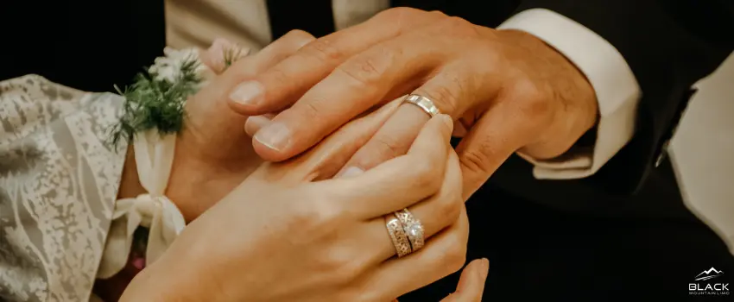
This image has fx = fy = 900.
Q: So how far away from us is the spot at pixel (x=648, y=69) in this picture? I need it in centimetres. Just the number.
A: 49.2
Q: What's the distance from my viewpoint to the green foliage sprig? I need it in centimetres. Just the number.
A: 45.0
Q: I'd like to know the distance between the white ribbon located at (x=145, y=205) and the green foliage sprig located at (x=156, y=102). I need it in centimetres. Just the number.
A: 5.4
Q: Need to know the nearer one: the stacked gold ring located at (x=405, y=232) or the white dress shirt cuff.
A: stacked gold ring
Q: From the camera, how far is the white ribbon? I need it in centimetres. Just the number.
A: 46.0
